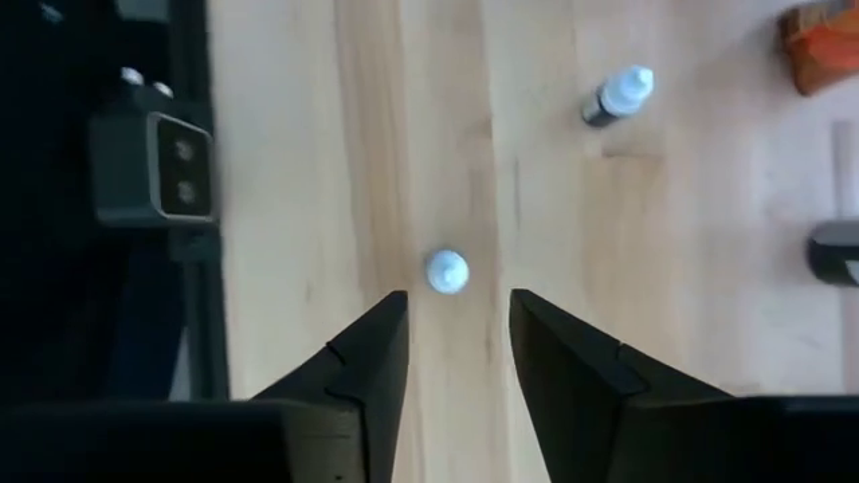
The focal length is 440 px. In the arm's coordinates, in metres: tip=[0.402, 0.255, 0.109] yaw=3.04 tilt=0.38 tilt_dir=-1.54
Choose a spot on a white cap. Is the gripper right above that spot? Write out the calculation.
White cap: at (444, 273)
Spot straight below the gripper: (459, 282)
Error right in the picture ≈ -0.007 m
Error up in the picture ≈ 0.005 m
Picture right, in the arm's axes = (cos(yaw), sin(yaw)) = (cos(3.04), sin(3.04)) = (-0.995, 0.101)
Picture up, in the arm's axes = (-sin(yaw), cos(yaw)) = (-0.101, -0.995)
Move = error right × picture right + error up × picture up = -0.007 × (-0.995, 0.101) + 0.005 × (-0.101, -0.995) = (0.006, -0.006) m
Target = tip + move = (0.402, 0.255) + (0.006, -0.006) = (0.408, 0.249) m
Distance to move = √(0.006² + (-0.006)²) = 0.008 m
Lined up (within 0.02 m)? 0.008 < 0.02, so yes
